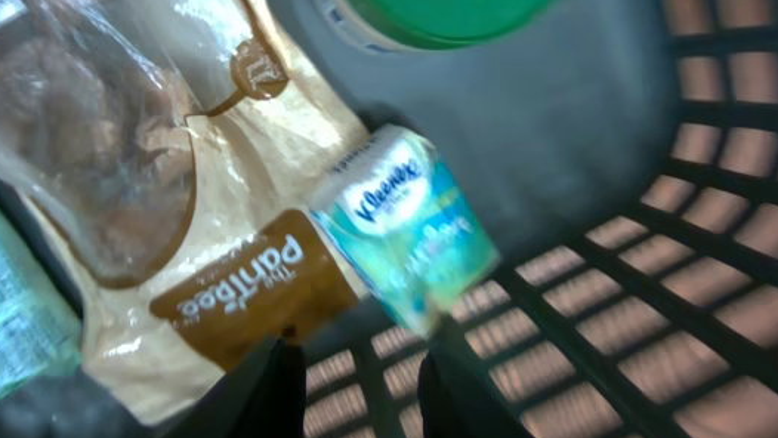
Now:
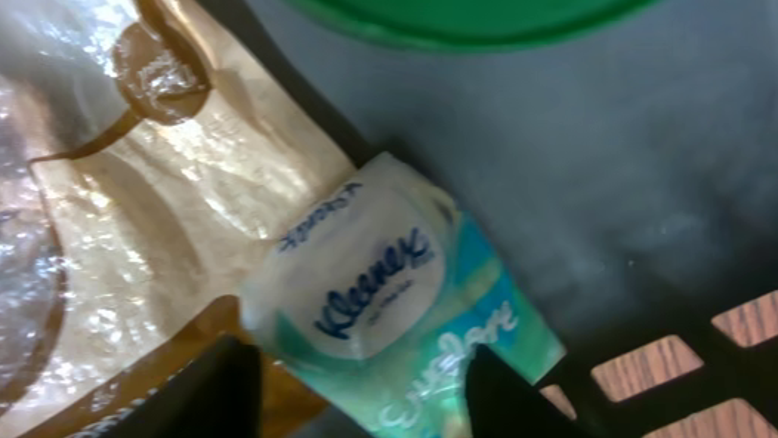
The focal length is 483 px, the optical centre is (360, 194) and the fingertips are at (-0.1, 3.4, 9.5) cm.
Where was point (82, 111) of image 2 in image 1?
[211, 89]
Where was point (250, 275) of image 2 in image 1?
[306, 196]
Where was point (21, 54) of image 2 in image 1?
[177, 55]
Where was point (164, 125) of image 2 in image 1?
[258, 100]
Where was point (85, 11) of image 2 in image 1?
[219, 31]
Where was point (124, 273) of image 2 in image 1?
[232, 189]
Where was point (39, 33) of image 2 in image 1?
[189, 43]
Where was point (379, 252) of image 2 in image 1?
[391, 169]
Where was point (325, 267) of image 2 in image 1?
[362, 178]
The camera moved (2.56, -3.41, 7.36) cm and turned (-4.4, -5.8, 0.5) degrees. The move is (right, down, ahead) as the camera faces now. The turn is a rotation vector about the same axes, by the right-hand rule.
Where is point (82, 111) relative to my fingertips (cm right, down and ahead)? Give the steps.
Same point in image 1: (211, 89)
Lens distortion: small
Without the rotation = (211, 89) rotated by (4.4, 5.8, -0.5) degrees = (260, 54)
Parallax in x = 260 - 82 = 178 px
Pixels from centre = 260 - 360 = -100 px
Depth = (focal length * move right - pixels from centre * move ahead) / parallax = (483 * 2.56 - (-100) * 7.36) / 178 = (1236.48 - (-736)) / 178 = 1972.48 / 178 = 11.1 cm
Right of the camera = (x - centre x) * depth / focal length = (82 - 360) * 11.1 / 483 = -6.4 cm
Down from the camera = (y - centre y) * depth / focal length = (111 - 194) * 11.1 / 483 = -1.9 cm
Offset = (right, down, depth) - fingertips = (-6.4, -1.9, 11.1) - (-0.1, 3.4, 9.5) = (-6.3, -5.3, 1.6) cm
Would the fingertips close on that exact spot? no
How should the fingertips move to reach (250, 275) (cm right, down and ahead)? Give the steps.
Same point in image 1: (306, 196)
Lens distortion: small
Without the rotation = (306, 196) rotated by (4.4, 5.8, -0.5) degrees = (355, 159)
Parallax in y = 159 - 275 = -116 px
Pixels from centre = 159 - 194 = -35 px
Depth = (focal length * move down - pixels from centre * move ahead) / parallax = (483 * (-3.41) - (-35) * 7.36) / (-116) = (-1647.03 - (-257.6)) / (-116) = -1389.43 / (-116) = 12.0 cm
Right of the camera = (x - centre x) * depth / focal length = (250 - 360) * 12.0 / 483 = -2.7 cm
Down from the camera = (y - centre y) * depth / focal length = (275 - 194) * 12.0 / 483 = 2.0 cm
Offset = (right, down, depth) - fingertips = (-2.7, 2.0, 12.0) - (-0.1, 3.4, 9.5) = (-2.6, -1.4, 2.5) cm
Would the fingertips close on that exact spot? no
